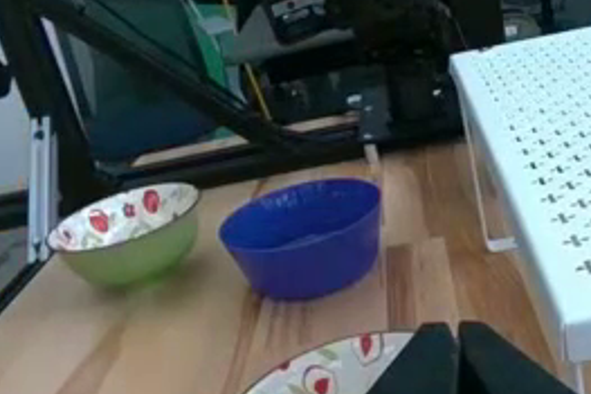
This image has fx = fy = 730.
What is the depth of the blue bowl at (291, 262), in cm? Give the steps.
True span ≈ 10.2 cm
Opposite edges: (238, 263), (381, 215)
Span in pixels = √((381 − 238)² + (263 − 215)²) = 151 px
Distance = focal length × true span ÷ span in pixels = 730 × 10.2 ÷ 151 = 49.3 cm
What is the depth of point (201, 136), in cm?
90.6
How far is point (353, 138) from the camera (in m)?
0.76
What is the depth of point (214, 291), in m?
0.54
